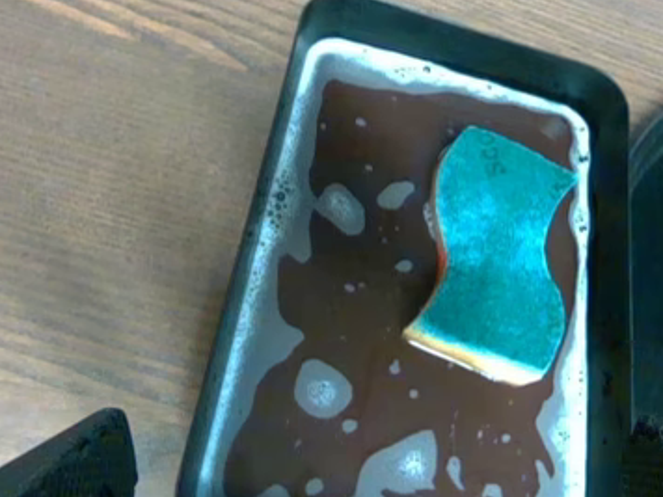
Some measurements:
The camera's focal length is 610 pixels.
how far is the green sponge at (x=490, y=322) in front of gripper along the direction its pointing
Reply in plain English.
=> 16.2 cm forward.
Which direction, left or right, aligns the end effector with the green sponge? Reply in plain English.
=> Right, no doubt.
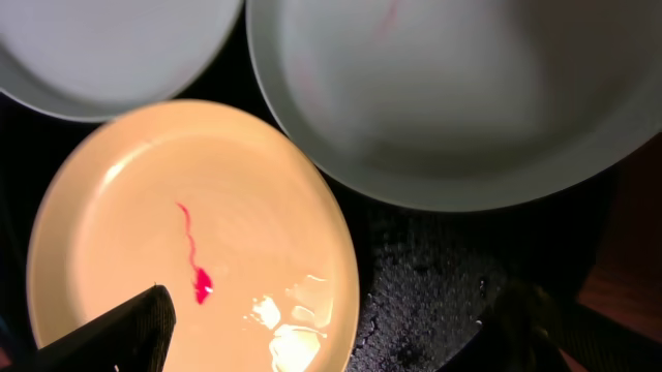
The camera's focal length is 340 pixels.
how far is the pale yellow plate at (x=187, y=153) in front of gripper along the direction its pointing
Reply in plain English.
=> 10.3 cm forward.
Which direction, left or right, aligns the end effector with the pale yellow plate? Reply in plain English.
=> Left, no doubt.
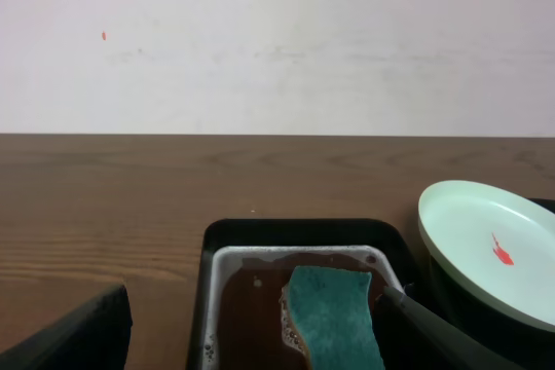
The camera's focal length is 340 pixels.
how far is the green sponge in front of gripper along the direction its pointing
Reply in plain English.
=> 13.4 cm forward.
Which direction, left or right, aligns the end effector with the green sponge? Reply in plain English.
=> Right, no doubt.
